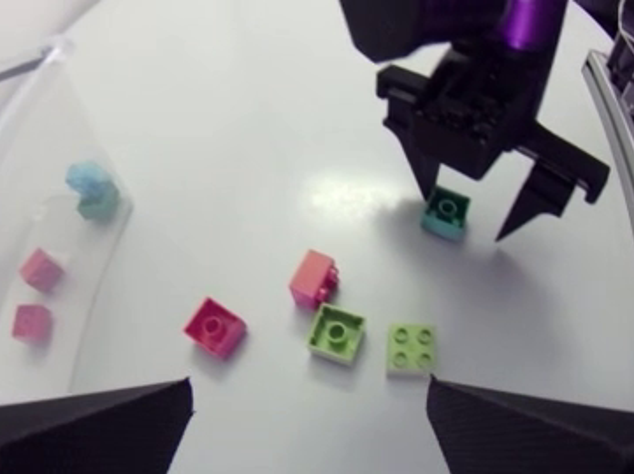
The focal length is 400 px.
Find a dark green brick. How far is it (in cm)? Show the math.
Position in the image: (446, 213)
Opposite edges: (427, 207), (467, 222)
Size in pixels = sqrt((467 - 427)^2 + (222 - 207)^2) = 43 px
Real size: about 3.3 cm
Distance = focal length * real size / size in pixels = 400 * 3.3 / 43 = 30.7 cm
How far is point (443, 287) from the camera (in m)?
0.28
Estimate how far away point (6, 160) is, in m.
0.17
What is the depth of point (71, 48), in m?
0.20
